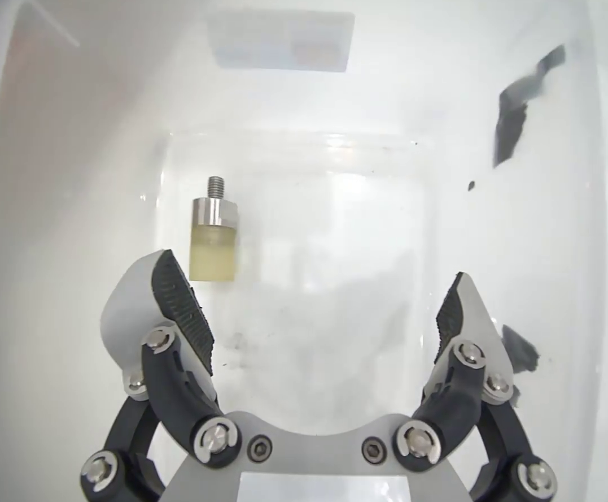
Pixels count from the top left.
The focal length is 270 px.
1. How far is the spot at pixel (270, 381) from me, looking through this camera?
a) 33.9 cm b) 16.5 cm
b) 16.5 cm
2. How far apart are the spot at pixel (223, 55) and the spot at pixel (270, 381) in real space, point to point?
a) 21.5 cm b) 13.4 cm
a) 21.5 cm
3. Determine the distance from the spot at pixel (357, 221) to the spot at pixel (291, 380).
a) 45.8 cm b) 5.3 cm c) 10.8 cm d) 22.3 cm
c) 10.8 cm
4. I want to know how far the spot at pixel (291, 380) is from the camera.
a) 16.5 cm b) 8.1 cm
a) 16.5 cm
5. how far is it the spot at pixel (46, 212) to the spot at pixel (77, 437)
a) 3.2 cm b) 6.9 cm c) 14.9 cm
c) 14.9 cm
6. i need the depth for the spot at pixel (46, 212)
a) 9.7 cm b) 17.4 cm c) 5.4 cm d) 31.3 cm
b) 17.4 cm
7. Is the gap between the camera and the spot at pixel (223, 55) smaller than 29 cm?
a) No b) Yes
b) Yes
